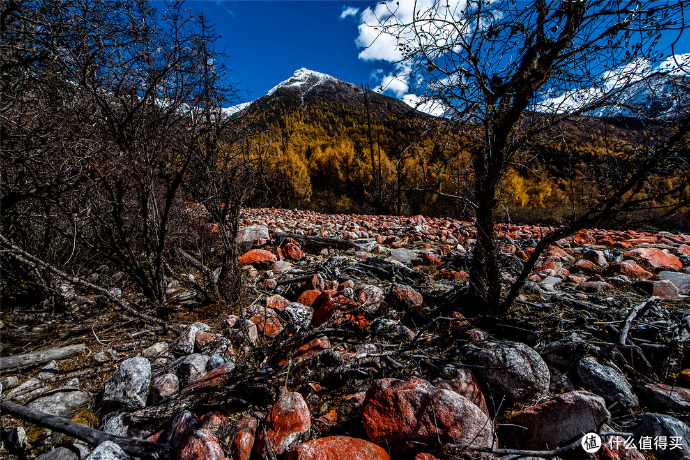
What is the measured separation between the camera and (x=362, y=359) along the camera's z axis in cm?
178

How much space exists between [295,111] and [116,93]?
130ft

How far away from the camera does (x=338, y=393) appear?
1.61 m

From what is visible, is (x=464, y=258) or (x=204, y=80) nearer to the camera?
(x=204, y=80)

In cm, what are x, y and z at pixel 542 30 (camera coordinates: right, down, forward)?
(126, -128, 174)

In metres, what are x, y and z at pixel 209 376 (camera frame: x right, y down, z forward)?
(-0.86, 0.93, 1.72)

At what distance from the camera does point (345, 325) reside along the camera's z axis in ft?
7.27

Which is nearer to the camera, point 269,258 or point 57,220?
point 57,220

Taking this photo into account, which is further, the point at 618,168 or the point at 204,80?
the point at 204,80

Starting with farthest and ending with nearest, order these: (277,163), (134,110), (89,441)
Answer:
(277,163) > (134,110) > (89,441)

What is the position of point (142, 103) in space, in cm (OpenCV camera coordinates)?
(-166, -104, 221)

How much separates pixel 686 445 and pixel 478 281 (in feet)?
4.19

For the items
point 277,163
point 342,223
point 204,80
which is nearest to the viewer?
point 204,80

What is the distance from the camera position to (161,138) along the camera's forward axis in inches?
99.5

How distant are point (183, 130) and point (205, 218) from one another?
2213 mm

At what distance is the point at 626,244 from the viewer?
5633 mm

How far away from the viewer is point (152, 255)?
8.87 ft

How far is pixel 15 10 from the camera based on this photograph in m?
2.13

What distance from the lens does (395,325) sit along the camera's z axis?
2176 mm

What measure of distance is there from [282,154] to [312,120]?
62.6 ft

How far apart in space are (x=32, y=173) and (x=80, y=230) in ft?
1.93

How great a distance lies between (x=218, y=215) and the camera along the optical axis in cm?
275

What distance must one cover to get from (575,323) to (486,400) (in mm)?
1066
